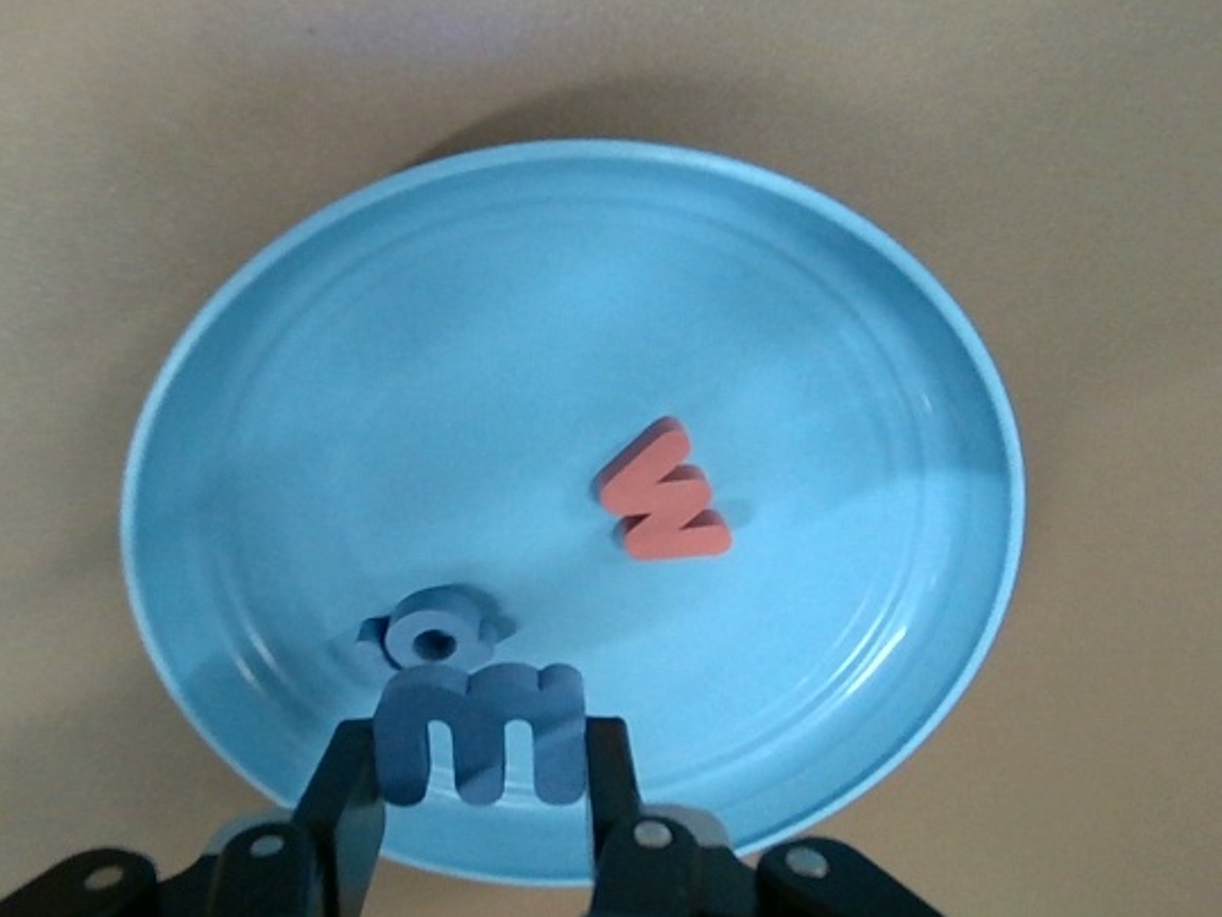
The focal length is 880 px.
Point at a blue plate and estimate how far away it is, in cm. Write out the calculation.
Position in the image: (390, 413)
Endpoints: (134, 439), (1019, 530)
Span in pixels = sqrt((1019 - 134)^2 + (530 - 439)^2) = 890 px
True span: about 18.6 cm
Depth = focal length * true span / span in pixels = 880 * 18.6 / 890 = 18.4 cm
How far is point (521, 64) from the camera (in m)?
0.168
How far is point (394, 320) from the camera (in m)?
0.186
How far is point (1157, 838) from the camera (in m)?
0.272
